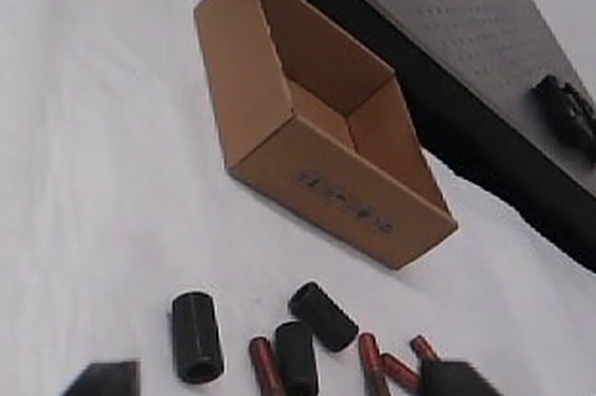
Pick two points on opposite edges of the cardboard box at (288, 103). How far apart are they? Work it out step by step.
Actual size ≈ 18.7 cm
Edge pixels: (199, 34), (452, 230)
Apparent size = √((452 - 199)² + (230 - 34)²) = 320 px
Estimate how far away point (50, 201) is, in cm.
36.5
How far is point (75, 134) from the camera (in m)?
0.407
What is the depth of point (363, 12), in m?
0.701
